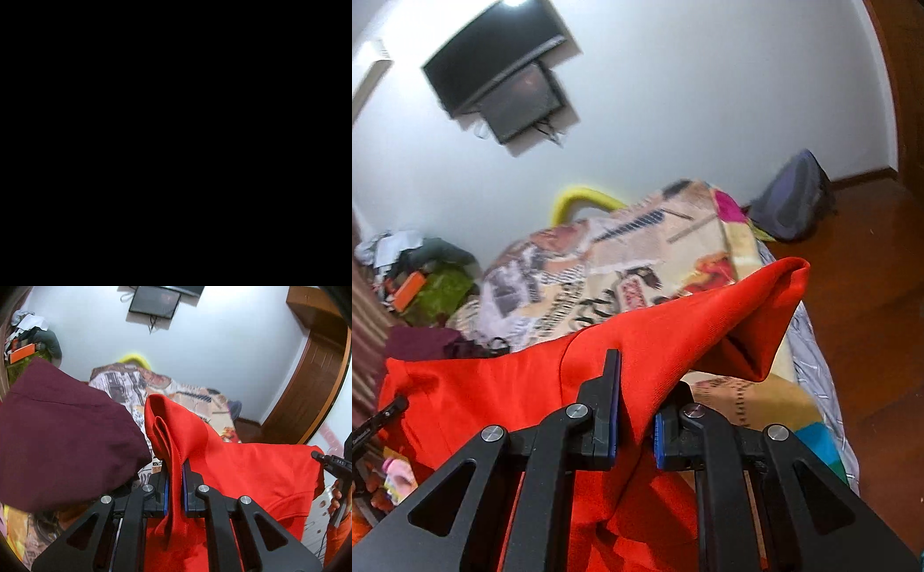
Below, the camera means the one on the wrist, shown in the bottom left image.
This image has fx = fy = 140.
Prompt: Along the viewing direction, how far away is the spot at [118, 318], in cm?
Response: That's 83.2 cm.

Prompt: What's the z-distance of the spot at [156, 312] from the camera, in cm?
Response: 82.4 cm, roughly.

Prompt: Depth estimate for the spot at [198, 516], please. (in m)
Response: That's 0.065 m.

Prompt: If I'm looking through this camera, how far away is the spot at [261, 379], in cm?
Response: Estimated at 150.1 cm.

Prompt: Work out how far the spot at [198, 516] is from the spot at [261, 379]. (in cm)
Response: Approximately 198.3 cm.

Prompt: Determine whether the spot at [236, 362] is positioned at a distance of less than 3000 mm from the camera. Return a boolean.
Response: True

